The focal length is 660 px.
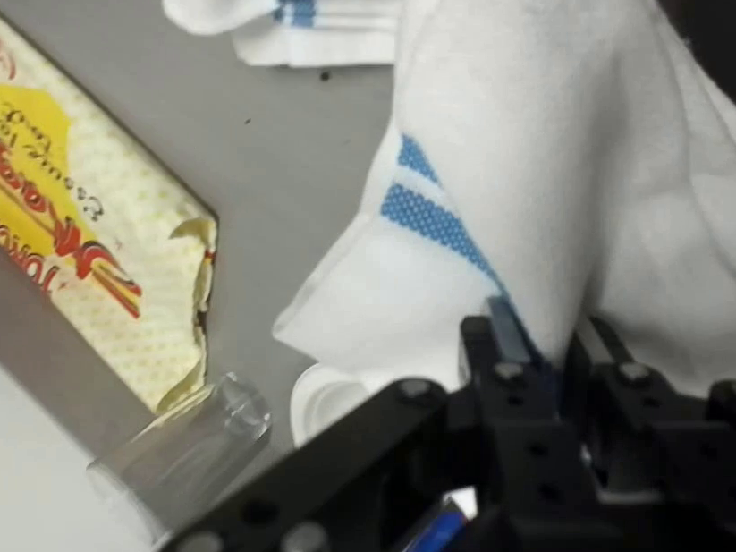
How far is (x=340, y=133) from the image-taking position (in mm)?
319

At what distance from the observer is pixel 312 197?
0.359 metres

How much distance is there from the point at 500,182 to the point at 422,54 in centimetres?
3.1

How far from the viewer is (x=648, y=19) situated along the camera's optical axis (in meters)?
0.129

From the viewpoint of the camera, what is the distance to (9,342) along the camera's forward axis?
23.33 inches

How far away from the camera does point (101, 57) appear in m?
0.423

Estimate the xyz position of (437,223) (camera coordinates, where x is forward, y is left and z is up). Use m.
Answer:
(0.154, -0.017, 0.013)

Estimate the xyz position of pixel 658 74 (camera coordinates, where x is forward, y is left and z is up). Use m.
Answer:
(0.132, -0.060, 0.042)

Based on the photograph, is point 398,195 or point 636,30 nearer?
point 636,30

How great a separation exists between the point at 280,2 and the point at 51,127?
0.272 meters

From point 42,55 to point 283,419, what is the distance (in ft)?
1.023

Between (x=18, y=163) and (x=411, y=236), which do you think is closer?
(x=411, y=236)

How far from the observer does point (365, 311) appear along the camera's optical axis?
17.2 cm

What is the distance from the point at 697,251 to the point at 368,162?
0.197 metres

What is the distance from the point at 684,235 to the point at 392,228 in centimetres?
6.7

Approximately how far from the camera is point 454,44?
5.16 inches

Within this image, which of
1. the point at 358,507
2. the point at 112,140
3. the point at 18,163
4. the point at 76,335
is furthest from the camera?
the point at 76,335

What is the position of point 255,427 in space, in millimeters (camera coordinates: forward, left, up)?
(548, 92, -124)

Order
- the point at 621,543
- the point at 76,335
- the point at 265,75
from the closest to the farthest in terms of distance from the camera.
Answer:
the point at 621,543 < the point at 265,75 < the point at 76,335

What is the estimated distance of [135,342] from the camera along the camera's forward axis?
577mm

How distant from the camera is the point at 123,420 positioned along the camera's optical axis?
0.579 m

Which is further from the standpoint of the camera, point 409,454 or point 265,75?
point 265,75
